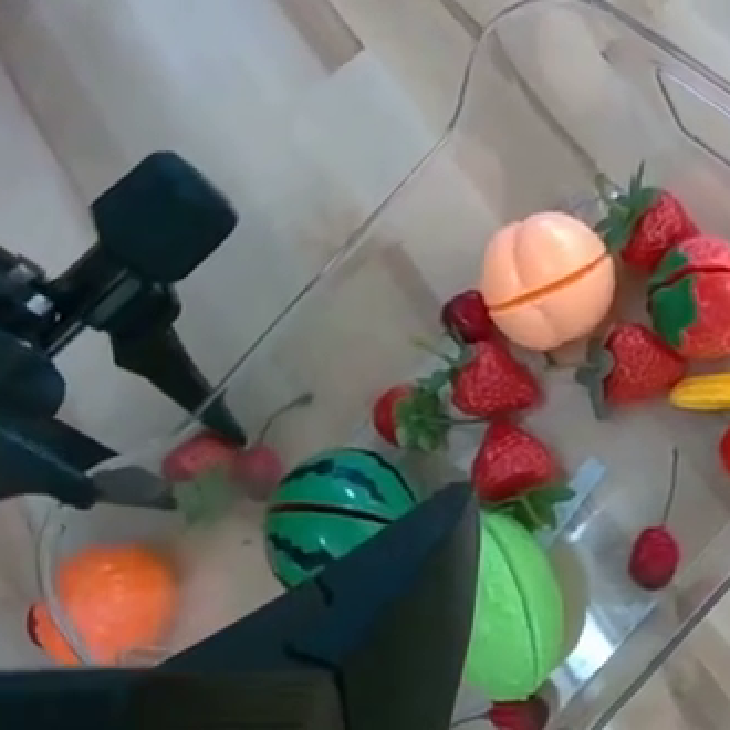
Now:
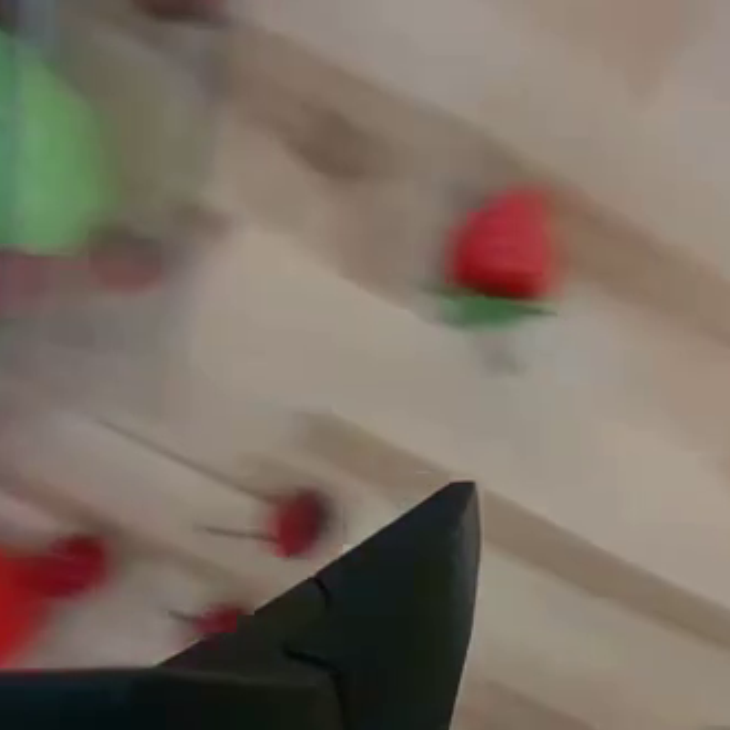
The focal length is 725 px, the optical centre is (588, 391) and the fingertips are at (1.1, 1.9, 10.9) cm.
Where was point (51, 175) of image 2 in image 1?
[546, 632]
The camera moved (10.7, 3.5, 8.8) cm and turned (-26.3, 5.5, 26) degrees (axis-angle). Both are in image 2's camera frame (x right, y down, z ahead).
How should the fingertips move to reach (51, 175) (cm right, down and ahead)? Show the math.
In image 1: (546, 632)
Lens distortion: small
Without the rotation = (546, 632) rotated by (26.3, -5.5, -26) degrees = (513, 311)
Disparity in x = 513 − 51 = 462 px
Pixels from centre = 513 − 588 = -75 px
Depth = (focal length × move right − pixels from centre × move ahead) / disparity = (725 × 10.7 − (-75) × 8.8) / 462 = (7757.5 − (-660)) / 462 = 8417.5 / 462 = 18.2 cm
Right of the camera ≈ -13.7 cm
Down from the camera ≈ -5.5 cm
Offset = (right, down, depth) − fingertips = (-13.7, -5.5, 18.2) − (1.1, 1.9, 10.9) = (-14.8, -7.4, 7.3) cm
Between the fingers? no
